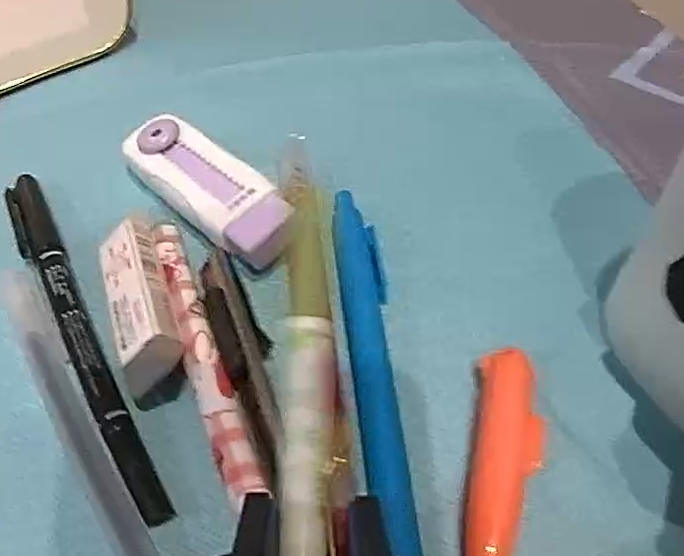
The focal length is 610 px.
Question: Find the depth of the spot at (526, 459). In m, please.
Answer: 0.135

Question: Please report the distance between the lens and the spot at (21, 293). In m, please.
Answer: 0.171

Question: How far does the spot at (556, 470) lie from the point of view of this shot, in m?
Answer: 0.144

Question: Tell me how far into the scene the spot at (614, 521) sits, measured from the camera. In m, please.
Answer: 0.135

Question: What distance is the spot at (517, 97) from the camera at, in m?
Answer: 0.260

